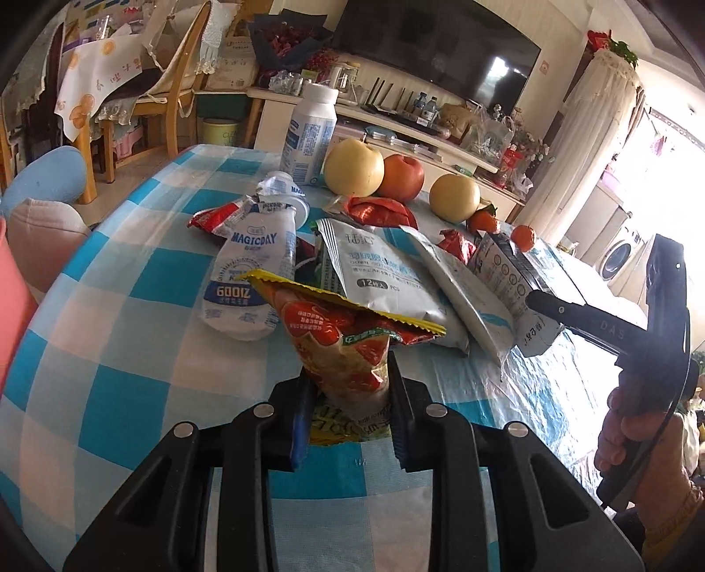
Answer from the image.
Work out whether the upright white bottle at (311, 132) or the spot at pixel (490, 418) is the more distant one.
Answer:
The farther one is the upright white bottle at (311, 132).
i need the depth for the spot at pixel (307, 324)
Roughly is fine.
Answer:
Somewhere near 4 in.
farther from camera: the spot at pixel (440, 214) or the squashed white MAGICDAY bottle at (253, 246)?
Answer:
The spot at pixel (440, 214) is the farther one.
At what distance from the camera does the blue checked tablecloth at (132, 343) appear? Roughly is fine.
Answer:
5 in.
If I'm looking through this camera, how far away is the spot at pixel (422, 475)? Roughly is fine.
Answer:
Estimated at 5 in.
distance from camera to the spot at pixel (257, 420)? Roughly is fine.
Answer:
I'd estimate 3 in.
